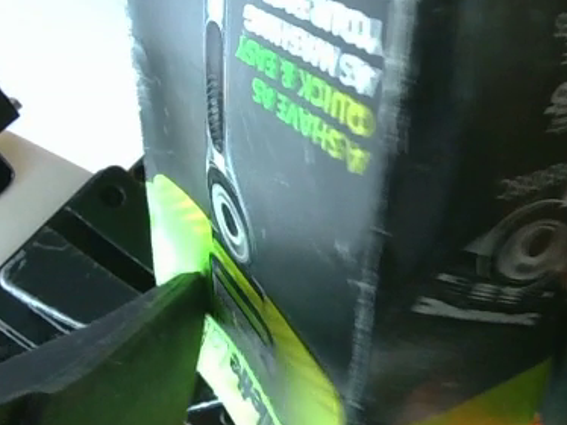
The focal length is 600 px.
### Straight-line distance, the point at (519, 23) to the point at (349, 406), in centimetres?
6.4 cm

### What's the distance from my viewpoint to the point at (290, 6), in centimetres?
8.5 cm

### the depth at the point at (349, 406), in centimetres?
9.7 cm

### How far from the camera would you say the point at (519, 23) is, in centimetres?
6.8 cm

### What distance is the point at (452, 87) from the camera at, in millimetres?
71 mm

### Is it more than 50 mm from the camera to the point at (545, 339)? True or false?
True

